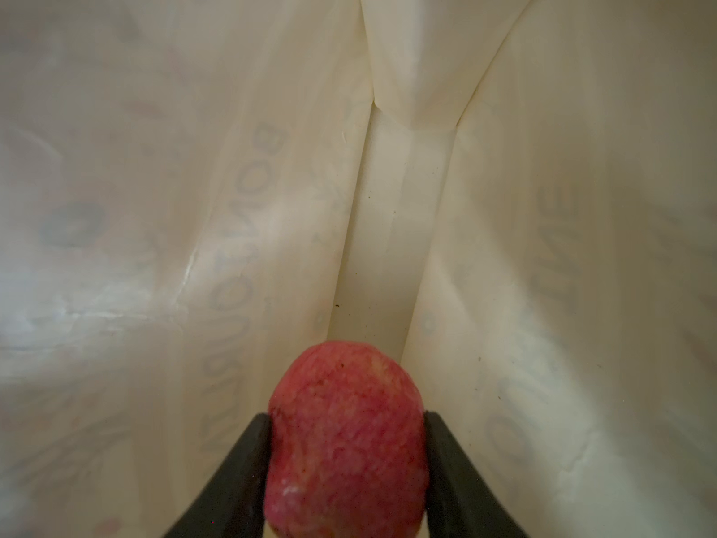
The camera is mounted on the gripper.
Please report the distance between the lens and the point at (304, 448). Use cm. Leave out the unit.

7.8

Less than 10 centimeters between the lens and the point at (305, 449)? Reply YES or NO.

YES

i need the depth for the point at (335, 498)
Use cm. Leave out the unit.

7.3

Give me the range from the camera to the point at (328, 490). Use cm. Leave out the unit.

7.3

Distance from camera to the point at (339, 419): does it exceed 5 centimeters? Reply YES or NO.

YES

